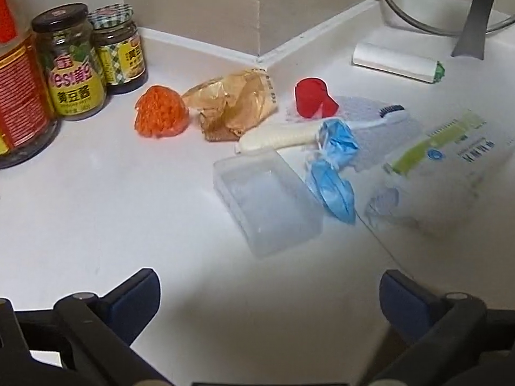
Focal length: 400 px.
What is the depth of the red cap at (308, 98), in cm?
40.0
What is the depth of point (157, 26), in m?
0.463
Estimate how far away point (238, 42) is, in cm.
40.5
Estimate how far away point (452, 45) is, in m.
0.596
